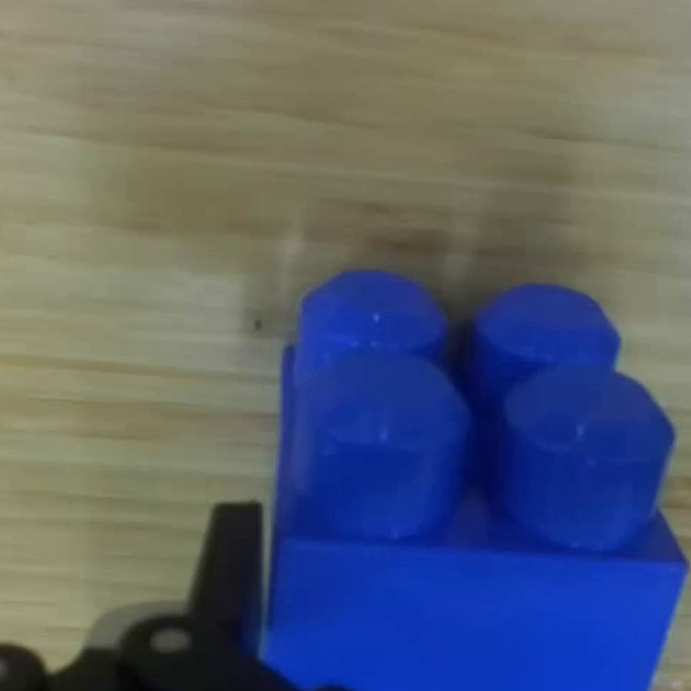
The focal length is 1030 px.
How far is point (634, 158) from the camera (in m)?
0.187
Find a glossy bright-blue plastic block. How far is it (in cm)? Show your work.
Position in the image: (479, 567)
Edge pixels: (275, 493), (660, 517)
Apparent span = √((660 − 275)² + (517 − 493)²) = 386 px
Actual span ≈ 6.0 cm
Distance from the camera = focal length × actual span / apparent span = 1030 × 6.0 / 386 = 16.0 cm
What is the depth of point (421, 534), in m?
0.156
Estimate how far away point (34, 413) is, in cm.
21.2
